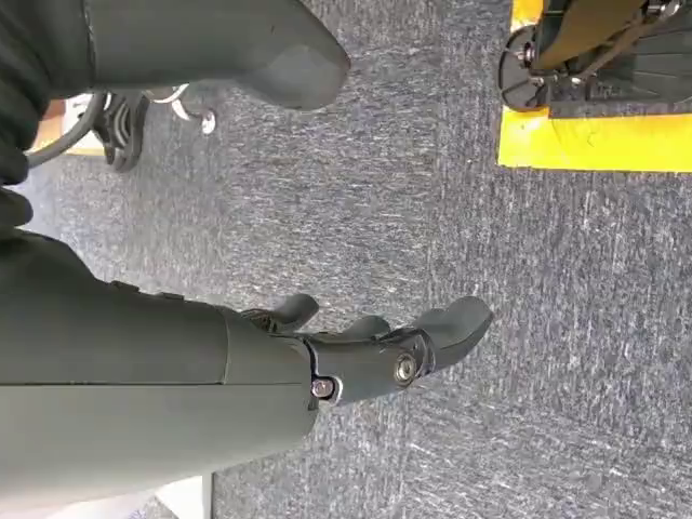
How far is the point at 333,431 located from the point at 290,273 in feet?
1.004

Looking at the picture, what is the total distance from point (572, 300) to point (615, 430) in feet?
0.540

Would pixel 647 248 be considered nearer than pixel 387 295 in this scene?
Yes

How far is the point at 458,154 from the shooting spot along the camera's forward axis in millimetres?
658

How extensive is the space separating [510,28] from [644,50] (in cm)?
17.3

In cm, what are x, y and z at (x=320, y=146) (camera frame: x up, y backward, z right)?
(19.9, -82.7, -4.4)

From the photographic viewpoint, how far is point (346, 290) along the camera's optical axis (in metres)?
0.813

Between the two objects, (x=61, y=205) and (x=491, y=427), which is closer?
(x=491, y=427)

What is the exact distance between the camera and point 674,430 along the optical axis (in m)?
0.509

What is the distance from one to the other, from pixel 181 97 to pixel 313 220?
48.5 centimetres

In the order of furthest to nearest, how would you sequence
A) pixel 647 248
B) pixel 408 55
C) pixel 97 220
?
1. pixel 97 220
2. pixel 408 55
3. pixel 647 248

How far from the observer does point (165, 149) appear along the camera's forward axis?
1.140 m

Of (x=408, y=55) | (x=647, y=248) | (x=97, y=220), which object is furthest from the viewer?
(x=97, y=220)

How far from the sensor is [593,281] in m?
0.554

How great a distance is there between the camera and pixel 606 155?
1.754 ft

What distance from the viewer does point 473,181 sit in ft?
2.123

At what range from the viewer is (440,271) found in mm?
692

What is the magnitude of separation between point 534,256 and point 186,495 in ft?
3.543

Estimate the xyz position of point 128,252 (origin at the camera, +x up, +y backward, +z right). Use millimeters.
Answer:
(19, -1308, -599)

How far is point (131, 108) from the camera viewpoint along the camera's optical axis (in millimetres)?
1199

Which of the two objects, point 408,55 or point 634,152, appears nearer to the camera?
point 634,152

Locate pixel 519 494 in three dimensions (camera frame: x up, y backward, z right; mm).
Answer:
(-326, -633, 240)

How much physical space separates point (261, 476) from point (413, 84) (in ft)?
2.760
